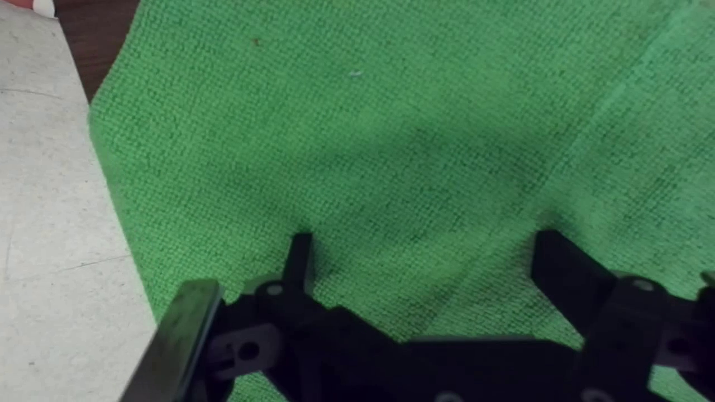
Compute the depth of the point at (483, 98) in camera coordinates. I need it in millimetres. 130
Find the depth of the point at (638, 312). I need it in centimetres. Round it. 10
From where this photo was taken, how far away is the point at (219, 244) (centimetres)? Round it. 15
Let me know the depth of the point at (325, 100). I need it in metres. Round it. 0.13
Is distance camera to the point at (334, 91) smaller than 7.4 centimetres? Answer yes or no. no
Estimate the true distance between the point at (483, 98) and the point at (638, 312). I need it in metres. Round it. 0.07
